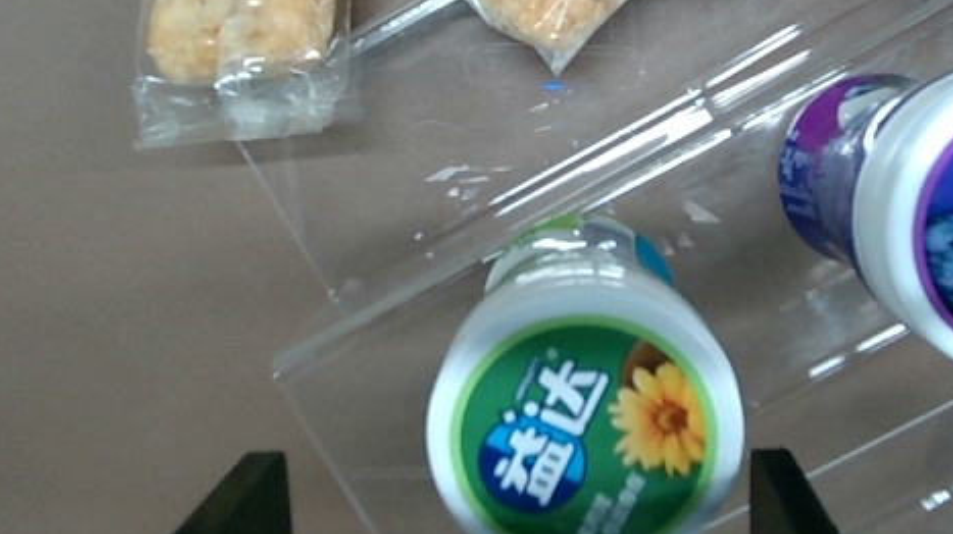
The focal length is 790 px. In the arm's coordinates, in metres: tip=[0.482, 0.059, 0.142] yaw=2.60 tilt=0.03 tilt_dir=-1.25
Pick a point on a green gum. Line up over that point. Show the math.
Green gum: at (586, 420)
Going straight down, the gripper lands at: (527, 458)
Offset right in the picture ≈ 0.013 m
Offset up in the picture ≈ 0.016 m
Picture right, in the arm's axes = (cos(yaw), sin(yaw)) = (cos(2.60), sin(2.60)) = (-0.857, 0.516)
Picture up, in the arm's axes = (-sin(yaw), cos(yaw)) = (-0.516, -0.857)
Move = offset right × picture right + offset up × picture up = 0.013 × (-0.857, 0.516) + 0.016 × (-0.516, -0.857) = (-0.019, -0.007) m
New position = tip + move = (0.482, 0.059) + (-0.019, -0.007) = (0.463, 0.052) m
Distance to move = √((-0.019)² + (-0.007)²) = 0.02025 m
Lined up to begin with (within 0.02 m)? 0.02025 ≥ 0.02, so no
